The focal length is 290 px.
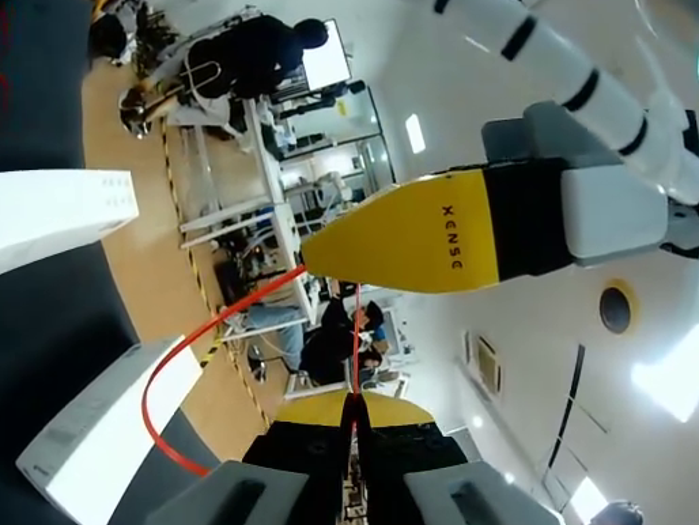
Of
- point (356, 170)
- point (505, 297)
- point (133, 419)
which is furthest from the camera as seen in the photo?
point (356, 170)

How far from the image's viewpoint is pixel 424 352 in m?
4.933

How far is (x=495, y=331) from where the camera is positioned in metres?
3.226

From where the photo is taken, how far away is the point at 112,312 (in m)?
0.300

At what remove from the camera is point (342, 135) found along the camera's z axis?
5.473 metres

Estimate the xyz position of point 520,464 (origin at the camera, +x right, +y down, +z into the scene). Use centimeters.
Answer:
(224.7, 266.2, 257.7)

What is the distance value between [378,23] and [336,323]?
3806 mm

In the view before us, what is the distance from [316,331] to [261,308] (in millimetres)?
476

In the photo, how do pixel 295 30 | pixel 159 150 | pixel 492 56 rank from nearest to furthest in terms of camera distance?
pixel 295 30
pixel 159 150
pixel 492 56

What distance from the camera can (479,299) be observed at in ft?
11.801

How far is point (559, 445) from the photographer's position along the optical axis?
186.7cm

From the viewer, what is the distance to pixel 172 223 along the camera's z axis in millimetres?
1656

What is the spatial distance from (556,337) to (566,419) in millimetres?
850

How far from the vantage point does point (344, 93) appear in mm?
2847

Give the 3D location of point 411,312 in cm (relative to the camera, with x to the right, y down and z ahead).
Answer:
(107.3, 86.0, 485.7)

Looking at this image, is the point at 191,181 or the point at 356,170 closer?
the point at 191,181

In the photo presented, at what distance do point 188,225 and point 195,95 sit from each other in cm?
87.9

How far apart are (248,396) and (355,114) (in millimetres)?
5392

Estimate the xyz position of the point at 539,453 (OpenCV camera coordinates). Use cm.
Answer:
(224.0, 225.4, 226.4)

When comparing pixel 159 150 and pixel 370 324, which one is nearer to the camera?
pixel 159 150

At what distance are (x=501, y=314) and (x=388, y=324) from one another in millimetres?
2149

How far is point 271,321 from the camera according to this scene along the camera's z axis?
78.88 inches

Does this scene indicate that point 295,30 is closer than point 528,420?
Yes
